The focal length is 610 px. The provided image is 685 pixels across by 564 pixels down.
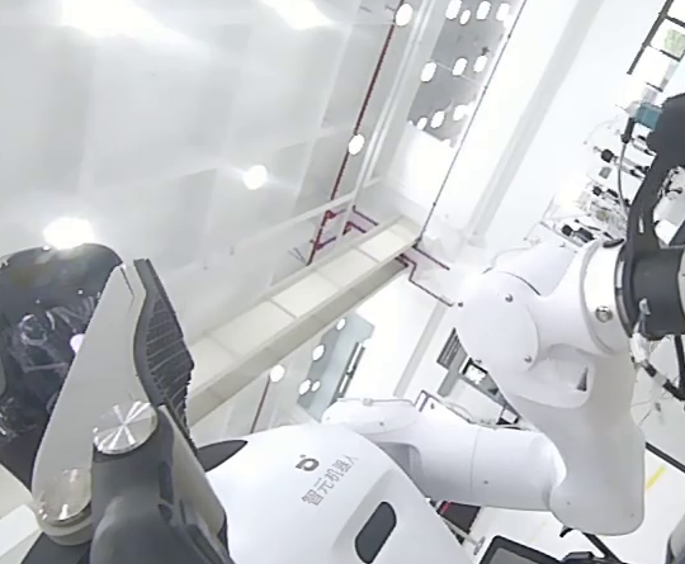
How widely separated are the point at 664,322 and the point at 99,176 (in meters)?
3.90

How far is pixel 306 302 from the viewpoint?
5708 millimetres

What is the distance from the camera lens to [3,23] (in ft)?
9.80

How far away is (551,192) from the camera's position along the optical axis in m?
5.85

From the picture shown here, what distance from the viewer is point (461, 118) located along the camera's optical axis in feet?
19.55

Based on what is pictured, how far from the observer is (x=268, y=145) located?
4.71 metres

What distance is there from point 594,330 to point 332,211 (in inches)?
214.27

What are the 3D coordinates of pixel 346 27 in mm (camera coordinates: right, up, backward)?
(56, 1931, -4551)

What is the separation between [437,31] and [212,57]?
2.54 meters

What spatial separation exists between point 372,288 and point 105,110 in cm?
320.2

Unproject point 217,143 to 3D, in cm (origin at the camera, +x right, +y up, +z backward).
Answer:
(-80.2, 94.8, -436.0)

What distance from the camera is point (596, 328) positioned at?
40.0 cm

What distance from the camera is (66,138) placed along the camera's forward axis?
3575mm

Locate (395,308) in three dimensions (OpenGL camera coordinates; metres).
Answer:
(0.614, -0.252, -6.474)

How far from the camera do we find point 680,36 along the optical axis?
4.59m

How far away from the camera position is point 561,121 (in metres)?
5.52

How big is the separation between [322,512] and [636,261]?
1.055 ft
